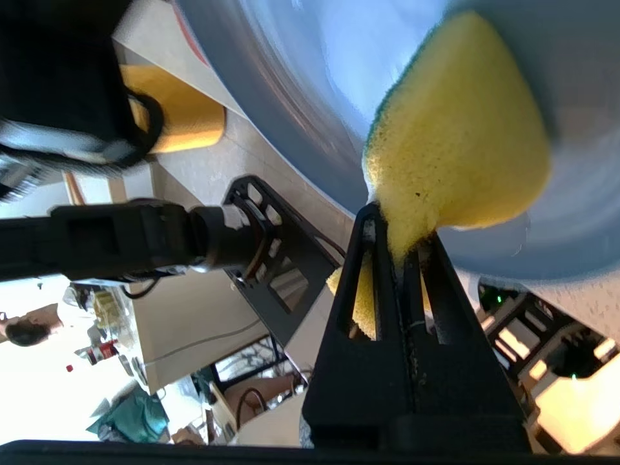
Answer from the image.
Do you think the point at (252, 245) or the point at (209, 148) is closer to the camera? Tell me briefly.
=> Closer: the point at (252, 245)
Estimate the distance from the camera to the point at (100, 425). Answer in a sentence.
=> That's 4.02 metres.
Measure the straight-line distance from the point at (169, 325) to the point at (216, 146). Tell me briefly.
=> Just about 1.18 metres.
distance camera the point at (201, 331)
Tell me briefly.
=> Maybe 1.75 metres.
